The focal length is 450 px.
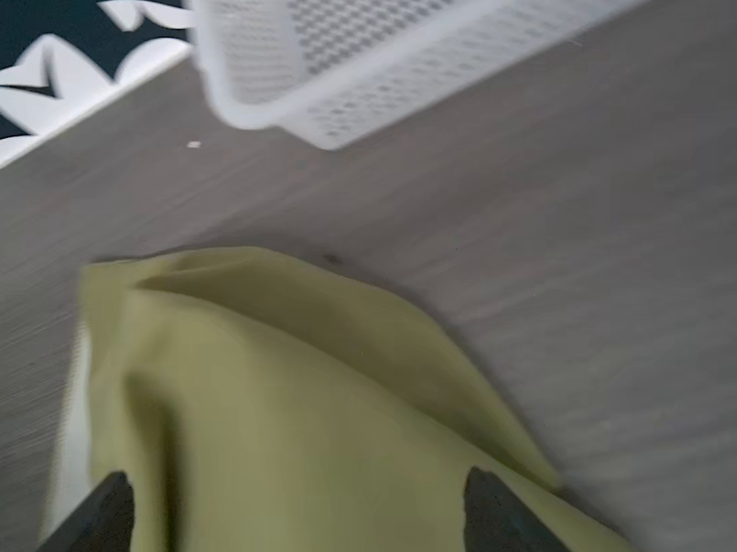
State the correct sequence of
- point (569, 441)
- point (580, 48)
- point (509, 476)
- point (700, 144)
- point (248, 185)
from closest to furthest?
point (509, 476)
point (569, 441)
point (700, 144)
point (580, 48)
point (248, 185)

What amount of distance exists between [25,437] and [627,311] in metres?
0.442

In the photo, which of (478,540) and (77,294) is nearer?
(478,540)

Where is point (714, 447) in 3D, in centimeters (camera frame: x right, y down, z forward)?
(15.6, 7.2, 24.3)

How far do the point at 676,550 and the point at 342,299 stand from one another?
191 mm

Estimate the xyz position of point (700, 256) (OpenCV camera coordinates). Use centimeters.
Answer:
(16.9, -1.2, 26.4)

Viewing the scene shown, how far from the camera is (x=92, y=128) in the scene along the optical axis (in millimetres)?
436

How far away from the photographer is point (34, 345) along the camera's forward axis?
376 millimetres

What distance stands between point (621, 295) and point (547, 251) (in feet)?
0.136

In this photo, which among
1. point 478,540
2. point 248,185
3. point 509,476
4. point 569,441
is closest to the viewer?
point 478,540

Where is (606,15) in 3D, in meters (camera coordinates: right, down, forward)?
(0.146, -0.154, 0.297)

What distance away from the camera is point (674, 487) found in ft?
0.796

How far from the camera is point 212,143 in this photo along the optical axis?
14.98 inches

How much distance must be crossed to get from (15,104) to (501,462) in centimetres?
55.0

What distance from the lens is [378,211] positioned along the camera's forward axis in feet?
1.044

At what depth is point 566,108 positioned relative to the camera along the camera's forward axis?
30.3 cm

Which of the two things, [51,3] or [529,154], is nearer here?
[529,154]

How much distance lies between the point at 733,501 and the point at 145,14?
529 millimetres

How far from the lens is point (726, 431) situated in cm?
24.4

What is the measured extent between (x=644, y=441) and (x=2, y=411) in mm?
467

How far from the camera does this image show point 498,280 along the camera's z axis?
0.941 ft

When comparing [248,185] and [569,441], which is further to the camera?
[248,185]

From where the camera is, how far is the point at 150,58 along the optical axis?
1.440ft
